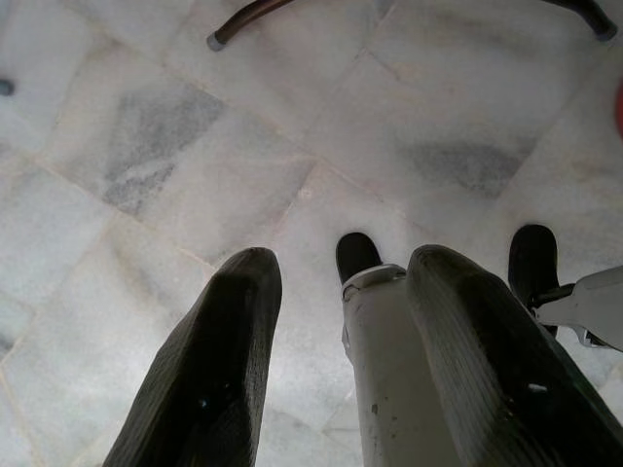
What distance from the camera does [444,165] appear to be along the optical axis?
0.650 meters

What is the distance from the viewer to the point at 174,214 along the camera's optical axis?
2.206ft

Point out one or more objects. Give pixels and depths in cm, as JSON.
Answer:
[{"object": "pale stone floor", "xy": [147, 146], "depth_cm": 67.2}]

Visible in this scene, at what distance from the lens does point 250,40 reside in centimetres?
65.9

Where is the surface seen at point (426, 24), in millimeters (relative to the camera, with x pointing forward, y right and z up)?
(649, 180, 340)

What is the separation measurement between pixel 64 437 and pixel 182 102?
2.002ft

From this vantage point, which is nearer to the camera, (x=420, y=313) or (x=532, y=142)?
(x=420, y=313)

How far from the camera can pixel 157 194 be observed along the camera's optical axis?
673 mm

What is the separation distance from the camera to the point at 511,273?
64.4cm

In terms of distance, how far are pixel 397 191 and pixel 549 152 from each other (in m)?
0.250

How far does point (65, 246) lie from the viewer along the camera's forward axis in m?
0.685

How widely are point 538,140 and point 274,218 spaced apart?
445 millimetres

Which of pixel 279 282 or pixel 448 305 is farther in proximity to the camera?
pixel 279 282

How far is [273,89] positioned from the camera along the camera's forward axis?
2.164 ft

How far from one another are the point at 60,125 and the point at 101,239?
206mm

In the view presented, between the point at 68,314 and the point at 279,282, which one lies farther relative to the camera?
the point at 68,314

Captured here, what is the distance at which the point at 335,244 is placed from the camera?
66.0 centimetres

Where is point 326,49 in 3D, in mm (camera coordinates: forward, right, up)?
(655, 18, 302)
